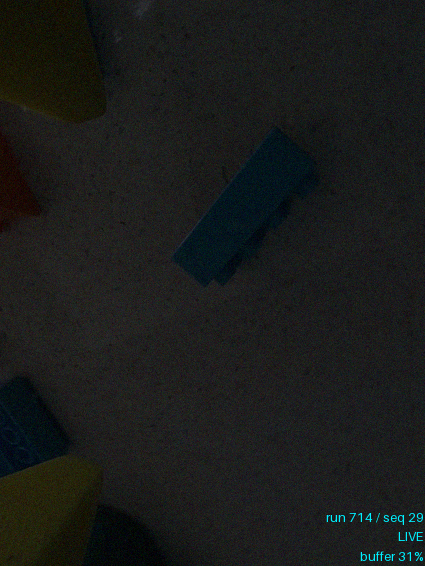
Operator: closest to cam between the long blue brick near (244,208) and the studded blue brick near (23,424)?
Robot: The long blue brick is closer to the camera.
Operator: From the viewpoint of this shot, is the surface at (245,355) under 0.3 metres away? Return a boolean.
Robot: True
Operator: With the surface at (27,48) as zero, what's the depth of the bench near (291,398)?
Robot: It's 0.116 metres deeper.
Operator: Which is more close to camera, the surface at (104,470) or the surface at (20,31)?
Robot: The surface at (20,31) is closer.
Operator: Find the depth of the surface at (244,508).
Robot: Approximately 0.218 metres.
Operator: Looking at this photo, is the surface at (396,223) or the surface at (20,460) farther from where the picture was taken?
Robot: The more distant is the surface at (20,460).
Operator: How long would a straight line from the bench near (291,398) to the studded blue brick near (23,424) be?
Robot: I get 0.166 metres.
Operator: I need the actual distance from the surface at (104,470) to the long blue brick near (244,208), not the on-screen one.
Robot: It's about 0.215 metres.
